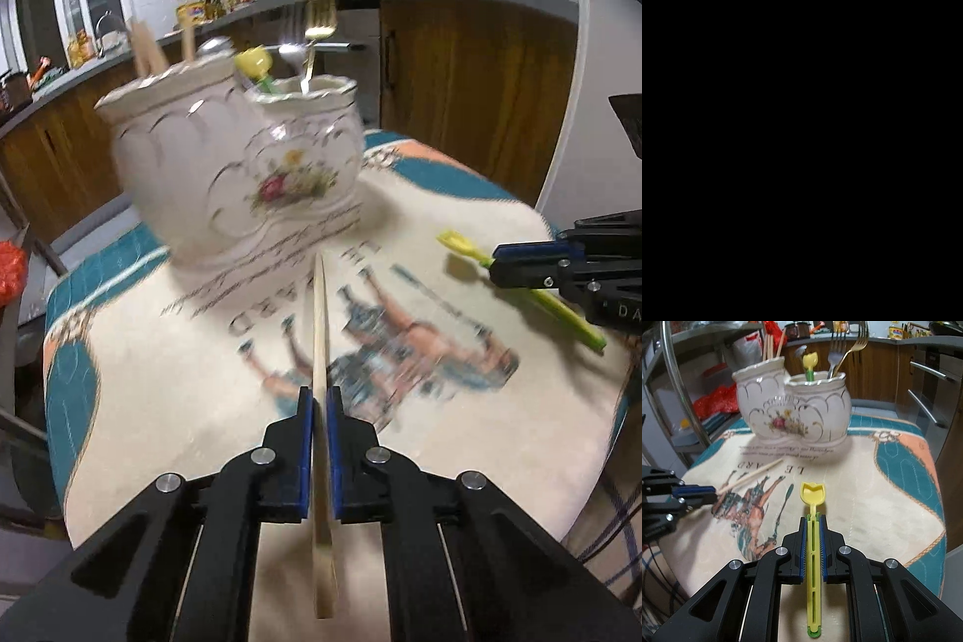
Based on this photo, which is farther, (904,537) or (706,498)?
(706,498)

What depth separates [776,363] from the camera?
0.507ft

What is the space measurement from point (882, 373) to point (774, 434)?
1.45 meters

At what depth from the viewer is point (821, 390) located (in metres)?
0.15

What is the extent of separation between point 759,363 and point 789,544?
0.667 ft

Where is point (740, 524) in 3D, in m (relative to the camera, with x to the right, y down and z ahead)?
(-0.070, 0.047, 0.154)

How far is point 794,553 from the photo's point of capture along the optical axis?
0.267ft

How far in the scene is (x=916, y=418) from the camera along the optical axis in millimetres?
687

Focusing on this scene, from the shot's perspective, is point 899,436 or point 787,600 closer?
point 787,600

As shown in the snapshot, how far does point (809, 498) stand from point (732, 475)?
13.5 centimetres

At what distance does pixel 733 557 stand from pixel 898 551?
0.16 metres

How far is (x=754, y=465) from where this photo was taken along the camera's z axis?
21.6 centimetres

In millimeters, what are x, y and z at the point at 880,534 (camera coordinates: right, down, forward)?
(70, 47, 118)

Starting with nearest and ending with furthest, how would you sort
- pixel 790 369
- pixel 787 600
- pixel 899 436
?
pixel 787 600
pixel 899 436
pixel 790 369

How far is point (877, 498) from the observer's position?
0.14 meters

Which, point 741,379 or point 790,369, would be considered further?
point 790,369

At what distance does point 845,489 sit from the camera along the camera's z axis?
0.526 feet

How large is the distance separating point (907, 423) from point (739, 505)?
0.32 m

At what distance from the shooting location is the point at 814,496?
14.2cm

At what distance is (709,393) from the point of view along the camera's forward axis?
633mm

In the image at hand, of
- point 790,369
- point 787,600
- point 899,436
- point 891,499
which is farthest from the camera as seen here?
point 790,369

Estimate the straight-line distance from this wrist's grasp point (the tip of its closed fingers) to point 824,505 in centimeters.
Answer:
3.0

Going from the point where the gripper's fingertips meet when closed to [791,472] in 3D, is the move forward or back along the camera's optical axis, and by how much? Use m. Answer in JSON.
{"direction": "forward", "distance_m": 0.064}

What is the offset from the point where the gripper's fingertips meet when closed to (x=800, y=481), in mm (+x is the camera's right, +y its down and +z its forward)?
(-13, -39, 52)

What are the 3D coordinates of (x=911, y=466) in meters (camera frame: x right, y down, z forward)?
(0.140, -0.020, 0.159)

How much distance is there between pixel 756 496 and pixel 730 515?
40mm

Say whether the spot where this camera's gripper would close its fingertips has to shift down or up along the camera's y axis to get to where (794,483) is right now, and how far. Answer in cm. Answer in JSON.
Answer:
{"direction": "up", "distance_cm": 3.7}
